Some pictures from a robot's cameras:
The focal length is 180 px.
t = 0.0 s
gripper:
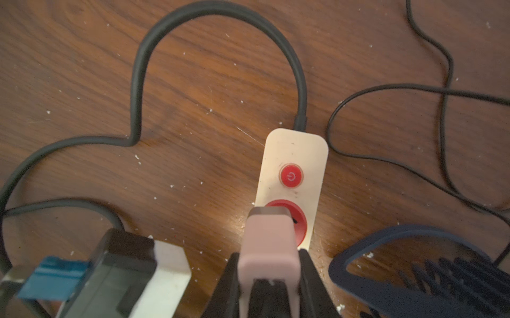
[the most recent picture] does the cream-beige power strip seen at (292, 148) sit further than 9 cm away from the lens Yes
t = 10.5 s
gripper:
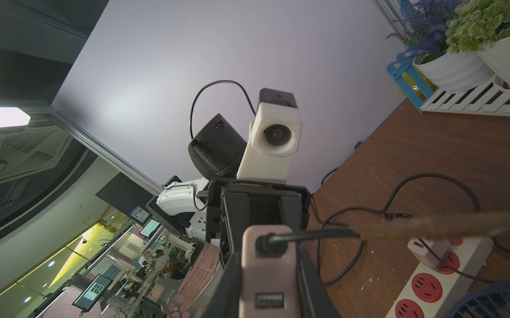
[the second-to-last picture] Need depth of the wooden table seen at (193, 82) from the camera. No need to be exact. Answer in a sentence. The depth of the wooden table seen at (193, 82) is 16 cm.
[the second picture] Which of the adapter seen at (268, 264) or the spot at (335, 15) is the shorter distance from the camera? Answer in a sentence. Looking at the adapter seen at (268, 264) and the spot at (335, 15), what sits nearer the lens is the adapter seen at (268, 264).
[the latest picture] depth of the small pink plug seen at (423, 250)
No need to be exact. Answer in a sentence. The small pink plug seen at (423, 250) lies at roughly 25 cm from the camera.
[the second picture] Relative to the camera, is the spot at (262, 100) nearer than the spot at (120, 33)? Yes
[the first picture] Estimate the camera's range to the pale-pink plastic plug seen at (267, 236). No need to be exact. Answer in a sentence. The pale-pink plastic plug seen at (267, 236) appears at a camera distance of 8 cm.
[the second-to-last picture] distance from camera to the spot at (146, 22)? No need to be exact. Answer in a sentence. The distance from the camera to the spot at (146, 22) is 16 cm.
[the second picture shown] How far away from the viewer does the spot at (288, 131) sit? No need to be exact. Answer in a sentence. The spot at (288, 131) sits 14 cm from the camera.
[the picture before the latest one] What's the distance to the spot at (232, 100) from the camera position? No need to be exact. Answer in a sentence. From where the picture was taken, the spot at (232, 100) is about 16 cm away.
